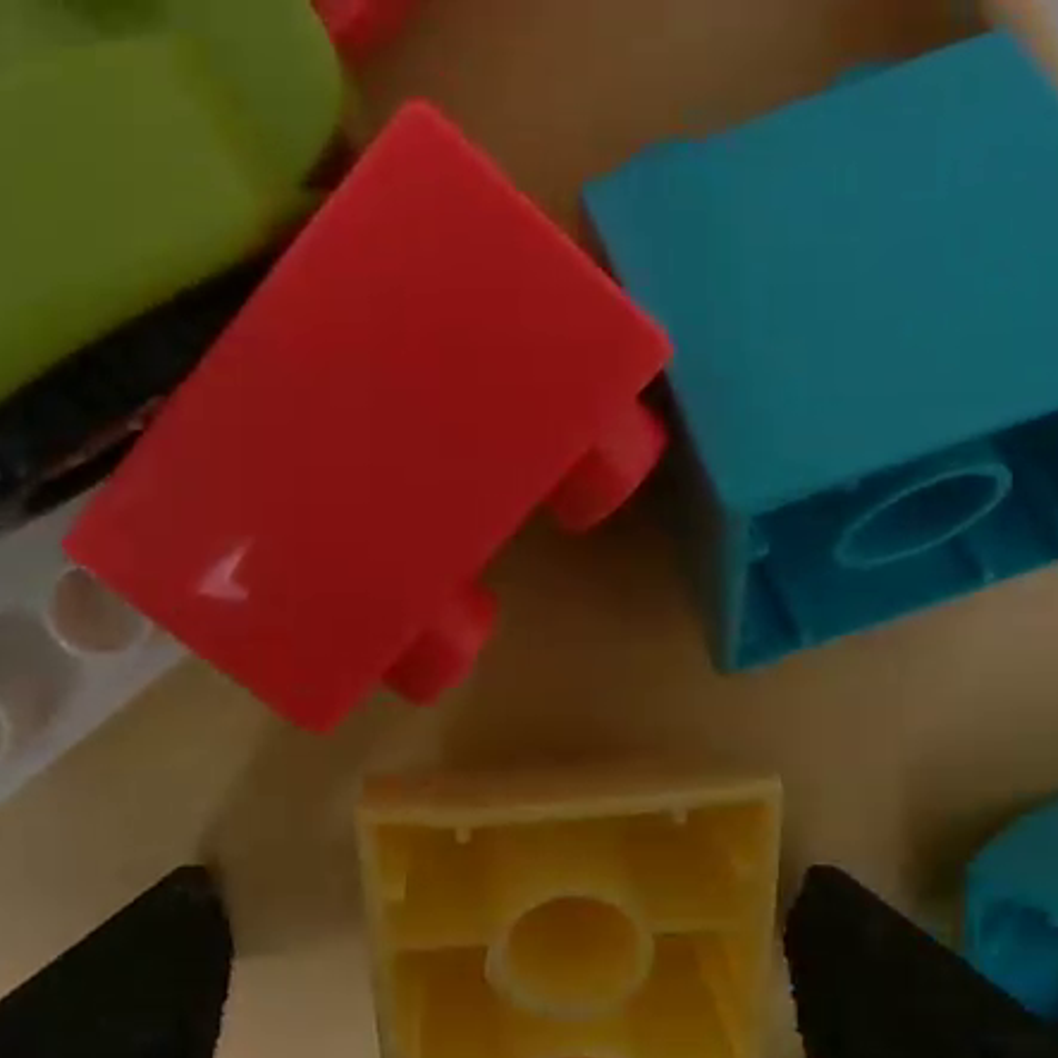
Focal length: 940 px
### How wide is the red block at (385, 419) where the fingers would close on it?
About 0.019 metres

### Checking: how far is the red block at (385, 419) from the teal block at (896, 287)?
About 0.033 metres

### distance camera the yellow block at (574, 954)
About 0.079 metres

